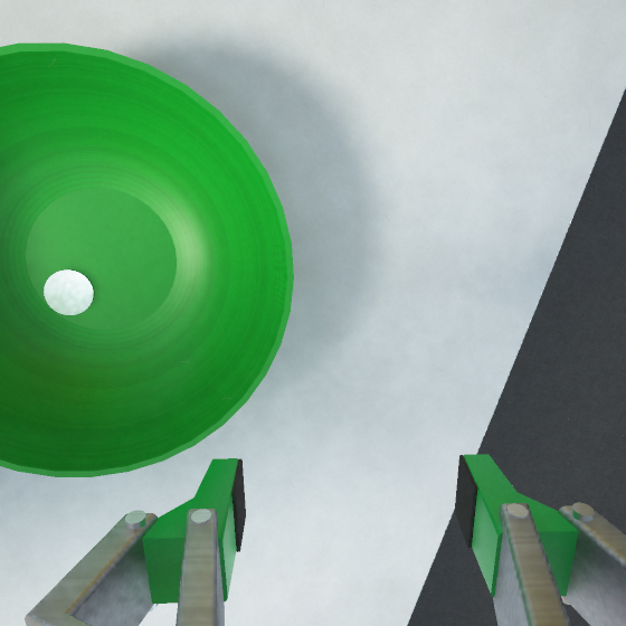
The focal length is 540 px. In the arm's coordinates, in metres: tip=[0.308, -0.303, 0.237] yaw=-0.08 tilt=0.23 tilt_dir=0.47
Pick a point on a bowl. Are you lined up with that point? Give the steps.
Bowl: at (149, 257)
Spot straight below the gripper: (270, 328)
Error right in the image: about -0.067 m
Error up in the image: about 0.045 m
Image right, in the arm's axes = (cos(yaw), sin(yaw)) = (cos(-0.08), sin(-0.08)) = (0.997, -0.080)
Image up, in the arm's axes = (-sin(yaw), cos(yaw)) = (0.080, 0.997)
Move = error right * image right + error up * image up = -0.067 * (0.997, -0.080) + 0.045 * (0.080, 0.997) = (-0.063, 0.050) m
Goal = tip + move = (0.308, -0.303) + (-0.063, 0.050) = (0.245, -0.253) m
Distance to move = sqrt((-0.063)^2 + 0.050^2) = 0.080 m
Lined up (within 0.02 m)? 0.080 >= 0.02, so no
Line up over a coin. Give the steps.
Coin: at (68, 292)
Spot straight below the gripper: (270, 328)
Error right in the image: about -0.110 m
Error up in the image: about 0.028 m
Image right, in the arm's axes = (cos(yaw), sin(yaw)) = (cos(-0.08), sin(-0.08)) = (0.997, -0.080)
Image up, in the arm's axes = (-sin(yaw), cos(yaw)) = (0.080, 0.997)
Move = error right * image right + error up * image up = -0.110 * (0.997, -0.080) + 0.028 * (0.080, 0.997) = (-0.107, 0.037) m
Goal = tip + move = (0.308, -0.303) + (-0.107, 0.037) = (0.201, -0.266) m
Distance to move = sqrt((-0.107)^2 + 0.037^2) = 0.113 m
Lined up to begin with (within 0.02 m)? 0.113 >= 0.02, so no
